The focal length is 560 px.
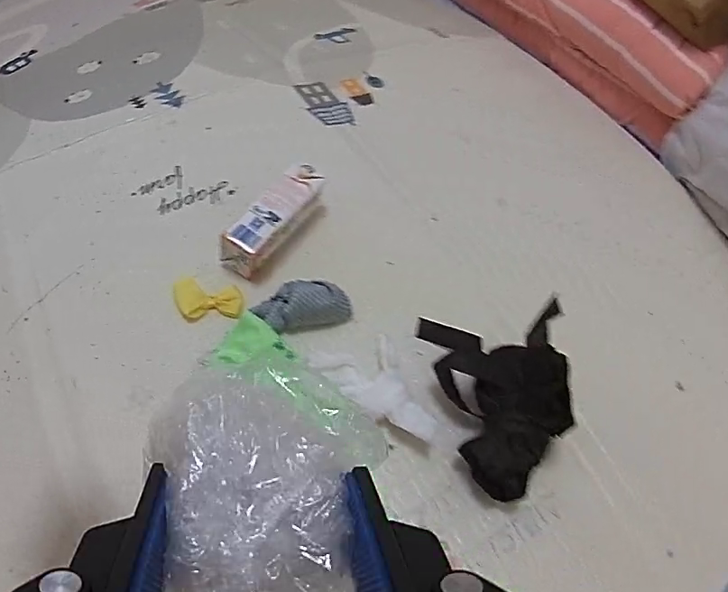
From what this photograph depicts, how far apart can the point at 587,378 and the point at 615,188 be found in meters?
0.283

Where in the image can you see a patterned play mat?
(98, 124)

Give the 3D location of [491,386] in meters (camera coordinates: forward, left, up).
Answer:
(0.411, -0.098, -0.066)

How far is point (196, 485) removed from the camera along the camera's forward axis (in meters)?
0.105

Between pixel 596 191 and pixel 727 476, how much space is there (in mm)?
354

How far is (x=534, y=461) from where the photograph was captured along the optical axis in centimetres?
38.9

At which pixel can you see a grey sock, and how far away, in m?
[306,304], 0.469 m

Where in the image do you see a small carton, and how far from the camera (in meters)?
(274, 221), 0.495 meters

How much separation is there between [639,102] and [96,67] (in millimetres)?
814

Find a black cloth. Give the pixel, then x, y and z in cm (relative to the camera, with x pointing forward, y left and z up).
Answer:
[513,410], at (39.7, -11.3, -8.1)

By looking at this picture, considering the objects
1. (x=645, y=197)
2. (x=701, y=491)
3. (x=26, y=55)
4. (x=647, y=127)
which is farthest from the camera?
(x=26, y=55)

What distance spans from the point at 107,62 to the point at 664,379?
0.876m

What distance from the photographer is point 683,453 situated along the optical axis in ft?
1.431

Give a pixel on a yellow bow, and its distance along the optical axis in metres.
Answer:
(208, 300), 0.495 metres

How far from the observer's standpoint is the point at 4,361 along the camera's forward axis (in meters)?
0.443

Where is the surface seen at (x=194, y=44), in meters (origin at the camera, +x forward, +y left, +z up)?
(0.790, 0.251, 0.404)

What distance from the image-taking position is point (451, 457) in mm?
427

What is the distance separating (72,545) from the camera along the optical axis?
35.5 centimetres

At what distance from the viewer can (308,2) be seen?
0.900 metres

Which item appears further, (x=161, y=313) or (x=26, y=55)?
(x=26, y=55)

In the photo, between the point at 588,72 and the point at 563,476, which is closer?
the point at 563,476

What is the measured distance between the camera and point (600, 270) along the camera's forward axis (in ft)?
1.817
